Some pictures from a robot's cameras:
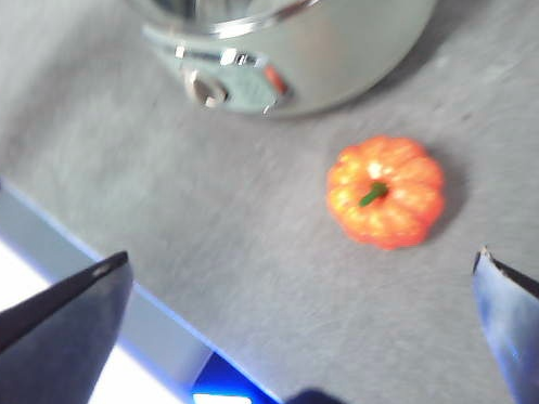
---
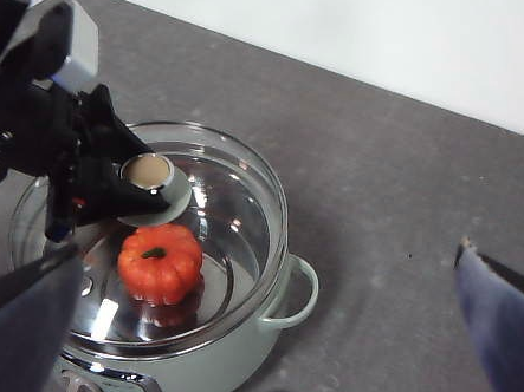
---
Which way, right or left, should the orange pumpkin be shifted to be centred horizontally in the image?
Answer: right
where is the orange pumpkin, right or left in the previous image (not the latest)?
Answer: right
